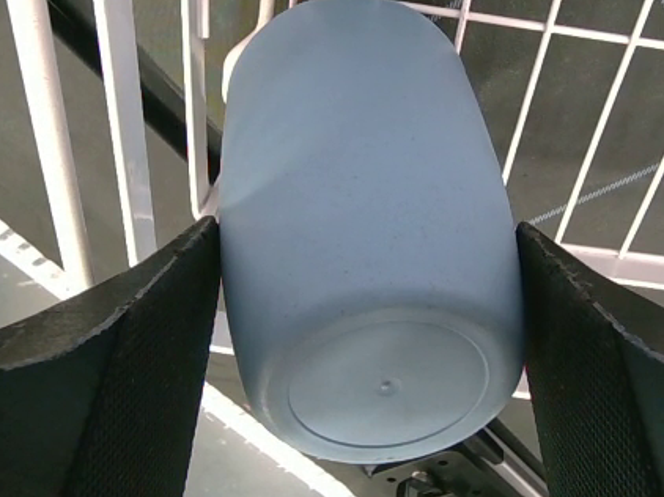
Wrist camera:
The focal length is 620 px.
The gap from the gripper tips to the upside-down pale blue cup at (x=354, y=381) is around 3.9 cm.
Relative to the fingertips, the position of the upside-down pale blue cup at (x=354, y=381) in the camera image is lower.
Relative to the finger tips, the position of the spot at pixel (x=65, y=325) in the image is lower.
